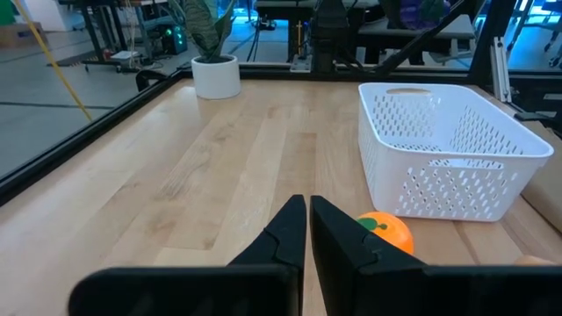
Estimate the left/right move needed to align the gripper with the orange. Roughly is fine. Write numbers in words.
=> right seven centimetres
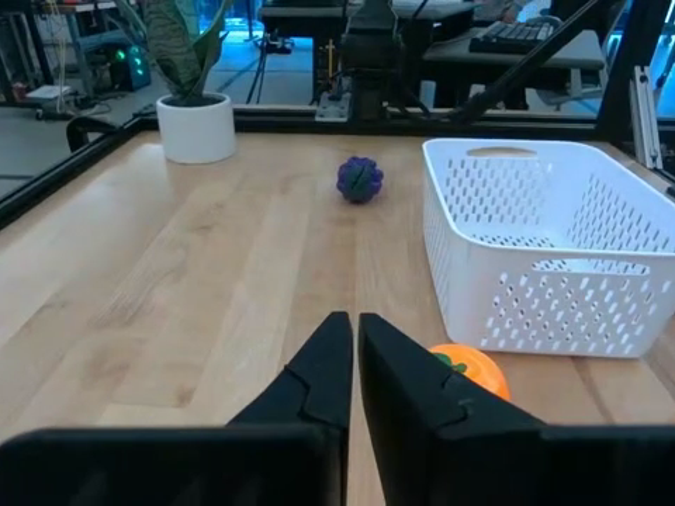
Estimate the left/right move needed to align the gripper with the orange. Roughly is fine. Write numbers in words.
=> right seven centimetres
